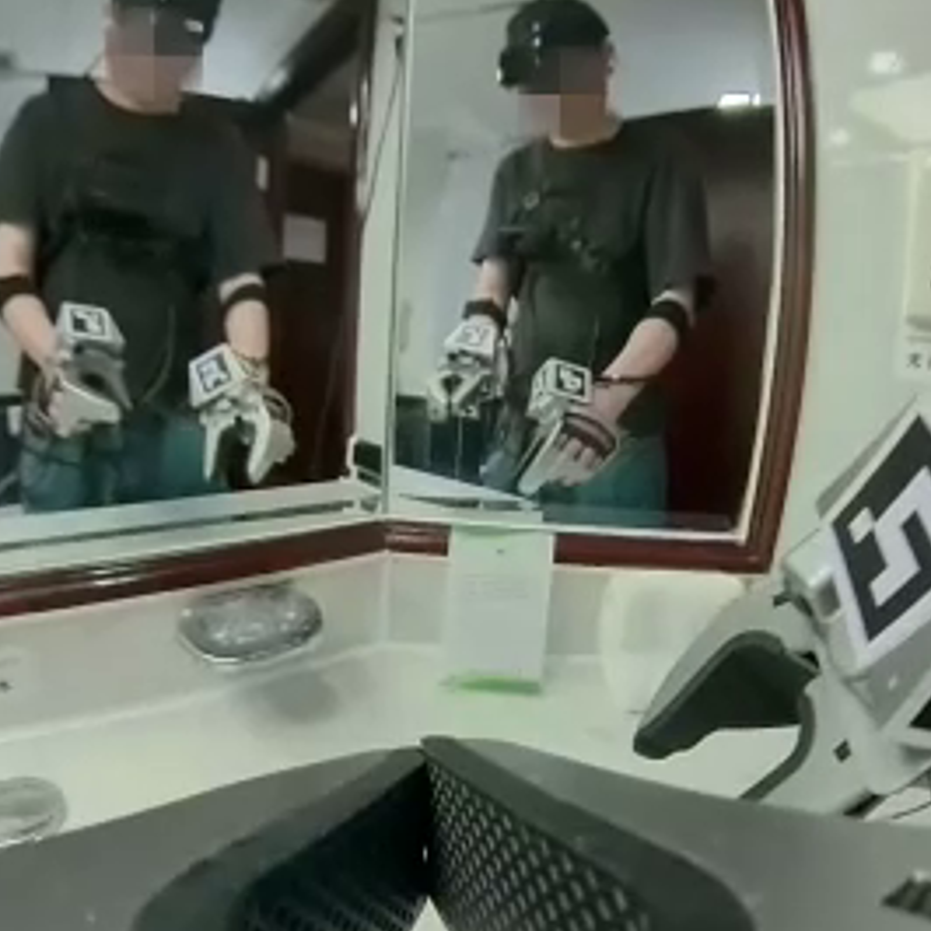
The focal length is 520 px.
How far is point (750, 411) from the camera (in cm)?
44.5
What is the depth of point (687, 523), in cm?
47.0
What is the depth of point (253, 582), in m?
0.42
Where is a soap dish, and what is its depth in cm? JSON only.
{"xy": [250, 624], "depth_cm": 38.6}
